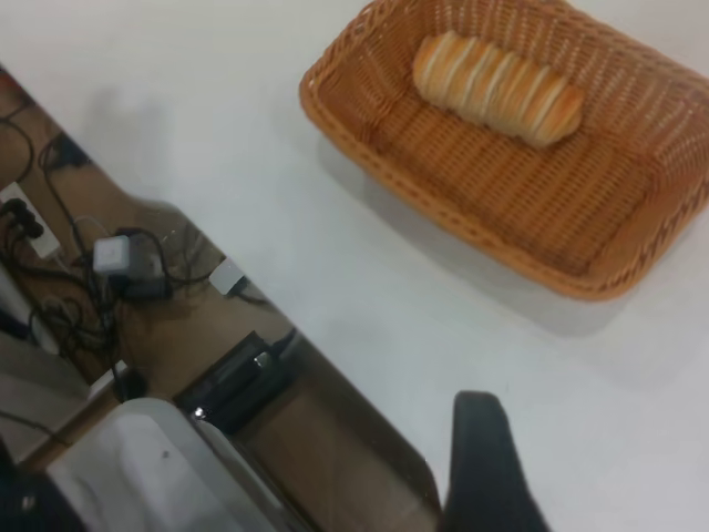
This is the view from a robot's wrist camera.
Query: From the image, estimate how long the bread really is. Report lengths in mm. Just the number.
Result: 145
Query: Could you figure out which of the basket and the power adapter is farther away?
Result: power adapter
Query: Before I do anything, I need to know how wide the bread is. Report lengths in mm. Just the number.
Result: 64
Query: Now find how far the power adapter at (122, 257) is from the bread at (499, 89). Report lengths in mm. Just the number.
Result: 1069
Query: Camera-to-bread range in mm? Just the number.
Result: 544
